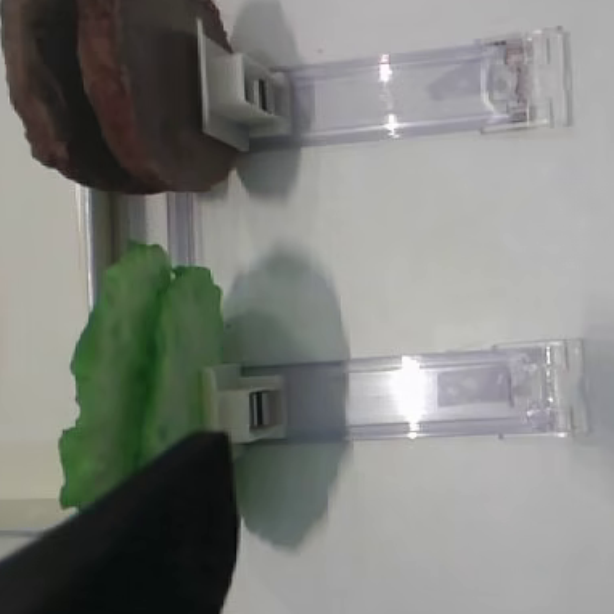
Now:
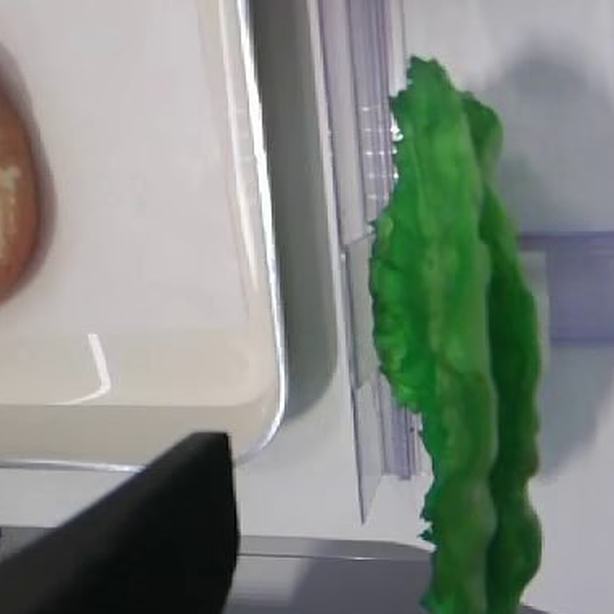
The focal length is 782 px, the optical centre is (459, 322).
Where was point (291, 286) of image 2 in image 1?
hidden
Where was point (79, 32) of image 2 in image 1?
[9, 247]
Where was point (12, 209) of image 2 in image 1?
out of view
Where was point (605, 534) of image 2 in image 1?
[339, 595]
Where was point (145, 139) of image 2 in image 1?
[40, 310]
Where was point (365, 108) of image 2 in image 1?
hidden
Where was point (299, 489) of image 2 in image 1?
hidden
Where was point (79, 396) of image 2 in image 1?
out of view
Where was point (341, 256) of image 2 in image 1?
hidden
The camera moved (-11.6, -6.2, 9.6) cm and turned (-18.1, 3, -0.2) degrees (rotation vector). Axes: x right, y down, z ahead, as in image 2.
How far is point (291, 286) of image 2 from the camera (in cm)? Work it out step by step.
Same point in image 1: hidden, so can't triangulate
Estimated depth ~ 24.0 cm
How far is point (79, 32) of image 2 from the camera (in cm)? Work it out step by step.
Same point in image 1: (9, 247)
Lens distortion: small
Corrected for the turn = (9, 247) rotated by (18.1, -3, 0.2) degrees = (-90, -29)
Shift in x = -90 - 79 = -169 px
Pixels from centre = -90 - 459 = -549 px
Depth = (focal length * move right - pixels from centre * move ahead) / shift = (782 * (-11.6) - (-549) * 9.6) / (-169) = (-9071.2 - (-5270.4)) / (-169) = -3800.8 / (-169) = 22.5 cm
